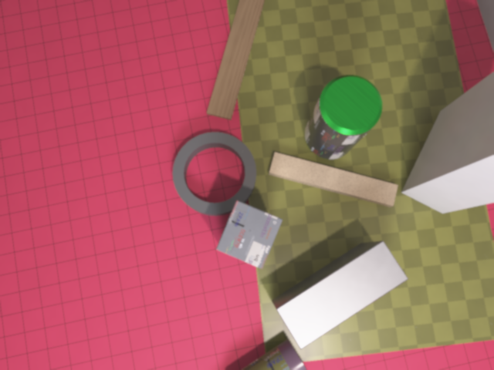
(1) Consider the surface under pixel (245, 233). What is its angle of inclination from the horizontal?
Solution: Approx. 0 deg
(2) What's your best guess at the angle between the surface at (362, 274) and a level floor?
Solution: Approx. 0 deg
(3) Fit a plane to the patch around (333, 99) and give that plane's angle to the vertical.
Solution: Approx. 90 deg
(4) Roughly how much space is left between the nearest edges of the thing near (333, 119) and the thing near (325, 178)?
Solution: Approx. 1.1 centimeters
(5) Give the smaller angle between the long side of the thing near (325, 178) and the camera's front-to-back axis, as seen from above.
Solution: Approx. 76 deg
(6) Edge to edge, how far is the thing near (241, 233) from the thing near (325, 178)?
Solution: Approx. 6.1 centimeters
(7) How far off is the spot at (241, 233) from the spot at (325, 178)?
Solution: Approx. 17.3 centimeters
